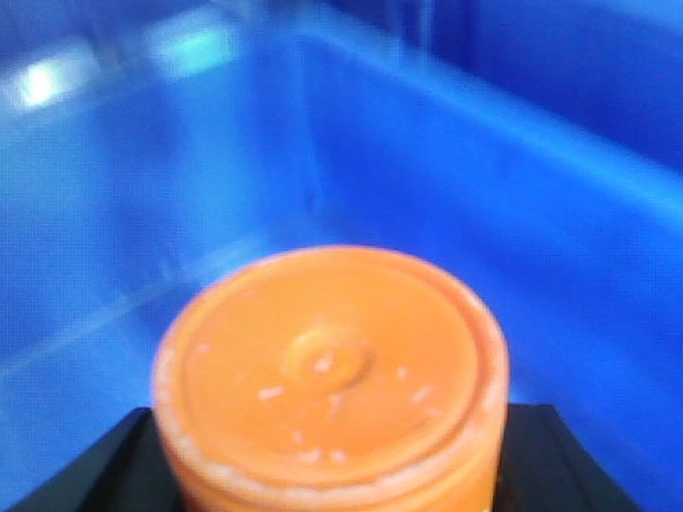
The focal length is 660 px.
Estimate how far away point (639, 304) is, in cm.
29.0
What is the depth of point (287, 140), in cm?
47.1
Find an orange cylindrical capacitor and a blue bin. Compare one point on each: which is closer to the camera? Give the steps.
Orange cylindrical capacitor: pixel (332, 410), depth ≈ 7.9 cm
Blue bin: pixel (589, 223), depth ≈ 29.2 cm
Compare the depths: 7.9 < 29.2
Closer to the camera: orange cylindrical capacitor
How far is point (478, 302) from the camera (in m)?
0.092
